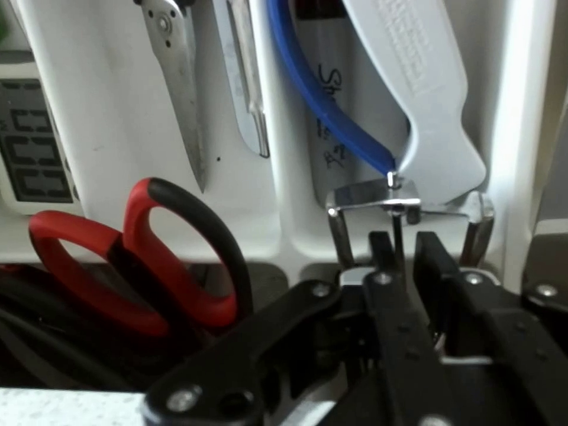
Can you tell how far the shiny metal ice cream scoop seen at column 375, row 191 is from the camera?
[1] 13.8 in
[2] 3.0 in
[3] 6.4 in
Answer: 3
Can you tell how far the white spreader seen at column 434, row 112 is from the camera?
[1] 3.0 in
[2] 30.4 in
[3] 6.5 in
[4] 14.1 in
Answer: 3
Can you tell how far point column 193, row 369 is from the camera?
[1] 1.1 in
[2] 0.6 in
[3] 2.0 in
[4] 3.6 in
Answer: 4
